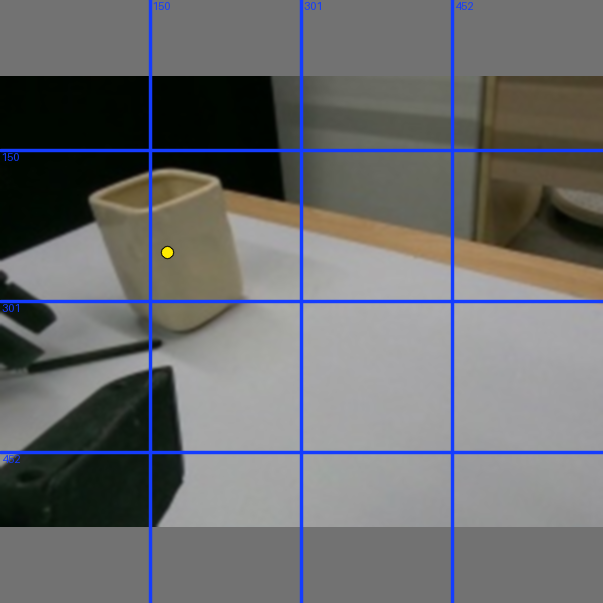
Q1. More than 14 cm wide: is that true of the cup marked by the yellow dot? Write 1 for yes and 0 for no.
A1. 0

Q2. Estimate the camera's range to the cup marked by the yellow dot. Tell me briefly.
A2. The depth of the cup marked by the yellow dot is 37.0 cm.

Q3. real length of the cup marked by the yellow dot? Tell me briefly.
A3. The longest side of the cup marked by the yellow dot is approximately 13.5 cm.

